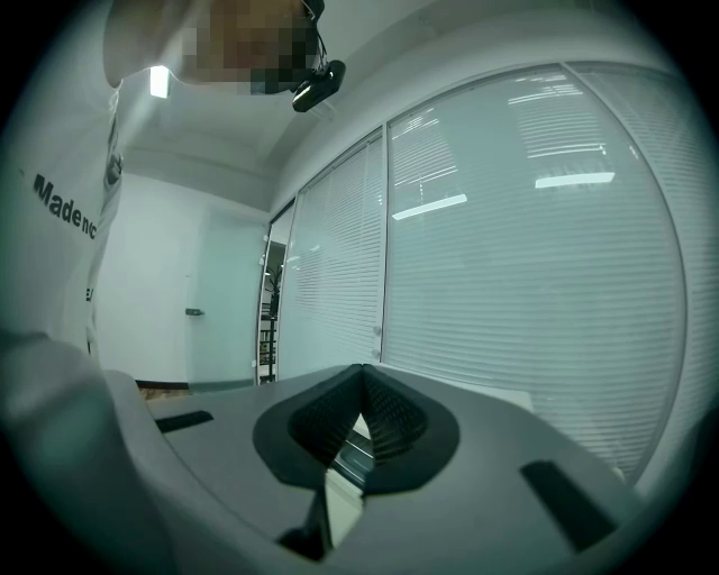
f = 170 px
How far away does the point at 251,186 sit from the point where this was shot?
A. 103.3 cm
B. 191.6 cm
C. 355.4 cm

B.

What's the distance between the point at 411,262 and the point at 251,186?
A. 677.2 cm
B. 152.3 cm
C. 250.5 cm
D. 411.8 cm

C.

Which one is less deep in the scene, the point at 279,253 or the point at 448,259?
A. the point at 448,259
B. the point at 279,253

A.

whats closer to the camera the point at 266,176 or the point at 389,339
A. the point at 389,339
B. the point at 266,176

A.

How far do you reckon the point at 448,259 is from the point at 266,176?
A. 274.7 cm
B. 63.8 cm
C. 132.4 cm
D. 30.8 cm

A.

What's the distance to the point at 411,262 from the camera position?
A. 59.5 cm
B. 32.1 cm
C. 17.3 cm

A.

